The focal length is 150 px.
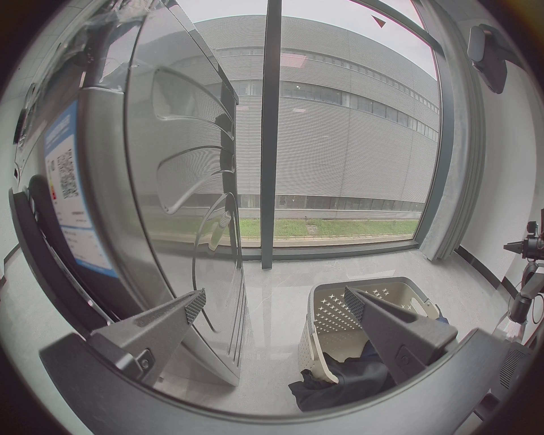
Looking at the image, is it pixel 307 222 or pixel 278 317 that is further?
pixel 307 222

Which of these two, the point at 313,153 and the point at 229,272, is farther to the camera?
the point at 313,153

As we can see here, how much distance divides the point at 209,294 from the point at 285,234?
31.68 inches

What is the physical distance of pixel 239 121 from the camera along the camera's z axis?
65.1cm

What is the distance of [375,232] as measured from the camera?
3.403ft

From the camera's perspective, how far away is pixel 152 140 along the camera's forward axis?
0.273 feet

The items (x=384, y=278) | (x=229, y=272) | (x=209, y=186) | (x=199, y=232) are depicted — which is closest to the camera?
(x=199, y=232)

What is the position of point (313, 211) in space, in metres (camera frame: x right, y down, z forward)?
(0.269, -0.032, 0.926)

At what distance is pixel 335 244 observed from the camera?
3.439 ft

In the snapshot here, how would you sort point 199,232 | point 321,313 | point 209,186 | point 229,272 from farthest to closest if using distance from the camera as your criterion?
point 321,313, point 229,272, point 209,186, point 199,232

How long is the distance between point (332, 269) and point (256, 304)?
0.530m

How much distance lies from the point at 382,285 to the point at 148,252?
56.5cm

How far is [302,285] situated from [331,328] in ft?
1.014

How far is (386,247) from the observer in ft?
3.333

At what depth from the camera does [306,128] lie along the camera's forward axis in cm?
71.6

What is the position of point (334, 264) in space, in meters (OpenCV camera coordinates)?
(0.426, 0.325, 0.927)

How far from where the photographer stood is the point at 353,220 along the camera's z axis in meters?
0.973

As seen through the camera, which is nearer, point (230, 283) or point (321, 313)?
point (230, 283)

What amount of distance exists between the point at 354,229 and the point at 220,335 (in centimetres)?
106.3

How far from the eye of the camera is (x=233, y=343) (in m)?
0.318

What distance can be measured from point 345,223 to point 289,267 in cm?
50.1

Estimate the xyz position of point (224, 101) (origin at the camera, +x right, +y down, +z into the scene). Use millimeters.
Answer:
(-92, -228, 236)

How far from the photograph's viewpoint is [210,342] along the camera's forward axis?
18.1 cm
